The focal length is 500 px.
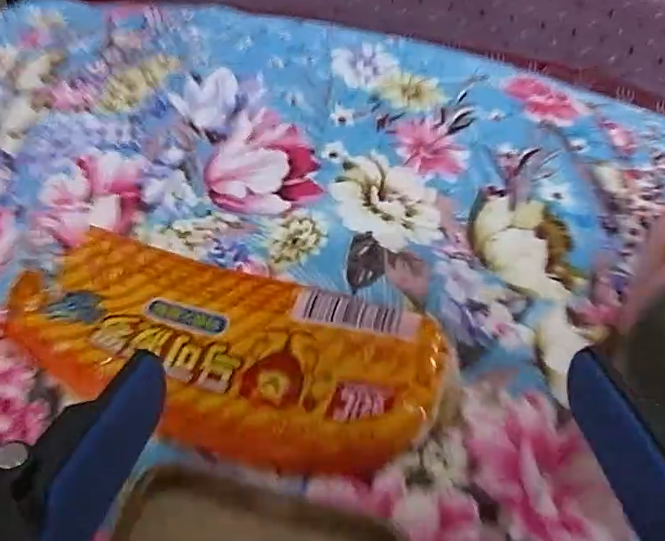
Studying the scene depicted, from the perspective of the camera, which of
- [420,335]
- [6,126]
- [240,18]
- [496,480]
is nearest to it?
[496,480]

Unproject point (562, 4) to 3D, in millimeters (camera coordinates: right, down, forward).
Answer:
(344, -392, 618)

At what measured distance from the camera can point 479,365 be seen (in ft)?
0.50

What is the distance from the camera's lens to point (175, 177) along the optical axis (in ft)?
0.68

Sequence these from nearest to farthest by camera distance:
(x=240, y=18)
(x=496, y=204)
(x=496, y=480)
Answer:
(x=496, y=480)
(x=496, y=204)
(x=240, y=18)

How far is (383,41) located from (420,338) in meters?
0.18

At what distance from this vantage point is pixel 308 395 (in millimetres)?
146

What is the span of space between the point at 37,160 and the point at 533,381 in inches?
9.38

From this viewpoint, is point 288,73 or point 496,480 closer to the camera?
point 496,480

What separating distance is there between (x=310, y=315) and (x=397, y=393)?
0.129ft

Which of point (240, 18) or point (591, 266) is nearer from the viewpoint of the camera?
point (591, 266)

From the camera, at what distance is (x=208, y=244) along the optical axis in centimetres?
18.5

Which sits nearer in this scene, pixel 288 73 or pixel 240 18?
pixel 288 73

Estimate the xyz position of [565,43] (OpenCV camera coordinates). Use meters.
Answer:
(0.359, -0.342, 0.655)

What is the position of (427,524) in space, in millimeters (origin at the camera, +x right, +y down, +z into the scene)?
(24, 70, 123)

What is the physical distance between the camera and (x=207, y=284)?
0.17 meters

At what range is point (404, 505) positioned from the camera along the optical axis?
126mm

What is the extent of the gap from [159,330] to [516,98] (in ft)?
0.63

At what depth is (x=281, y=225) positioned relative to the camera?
18.8 centimetres

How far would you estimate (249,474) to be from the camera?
0.13 meters

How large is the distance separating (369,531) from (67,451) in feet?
0.26

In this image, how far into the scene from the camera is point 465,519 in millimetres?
123

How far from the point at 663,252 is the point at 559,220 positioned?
0.07 m
